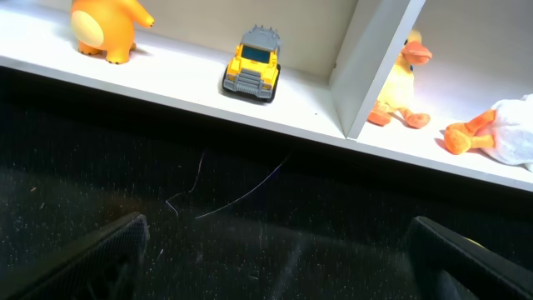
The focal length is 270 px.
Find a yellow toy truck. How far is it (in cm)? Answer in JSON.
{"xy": [252, 70], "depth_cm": 29.4}
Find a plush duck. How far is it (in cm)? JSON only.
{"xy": [396, 95], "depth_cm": 34.5}
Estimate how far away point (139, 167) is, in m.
0.33
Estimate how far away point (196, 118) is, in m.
0.44
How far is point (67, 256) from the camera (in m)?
0.07
